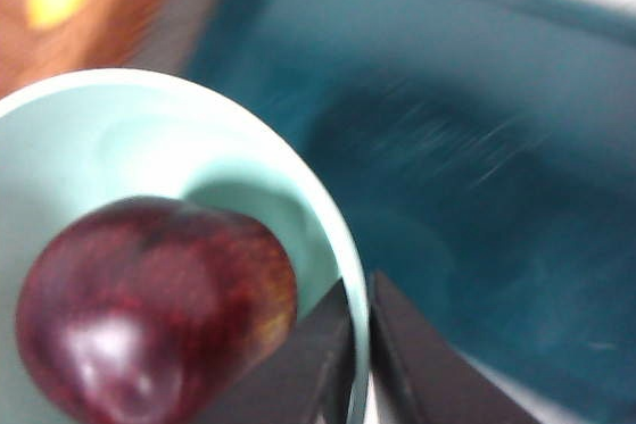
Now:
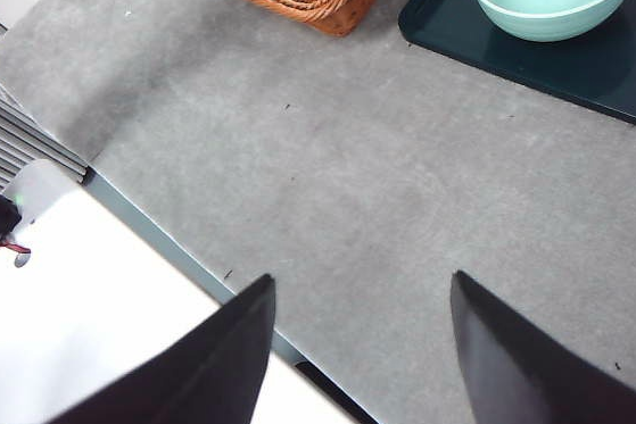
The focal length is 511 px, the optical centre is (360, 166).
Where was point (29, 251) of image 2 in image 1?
out of view
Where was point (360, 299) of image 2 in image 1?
out of view
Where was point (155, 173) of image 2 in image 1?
out of view
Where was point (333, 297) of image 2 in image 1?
out of view
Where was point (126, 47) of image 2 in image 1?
out of view
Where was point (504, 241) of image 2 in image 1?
out of view
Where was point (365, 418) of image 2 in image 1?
out of view
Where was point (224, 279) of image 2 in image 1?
out of view
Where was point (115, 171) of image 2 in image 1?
out of view
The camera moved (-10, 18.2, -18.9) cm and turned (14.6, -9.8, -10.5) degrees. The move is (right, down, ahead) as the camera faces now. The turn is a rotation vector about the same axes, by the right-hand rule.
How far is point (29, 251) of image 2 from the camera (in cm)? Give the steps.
Same point in image 1: out of view, so can't triangulate
Estimated depth ≈ 49.4 cm
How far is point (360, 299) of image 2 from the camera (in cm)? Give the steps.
Same point in image 1: out of view, so can't triangulate
Estimated depth ≈ 35.6 cm
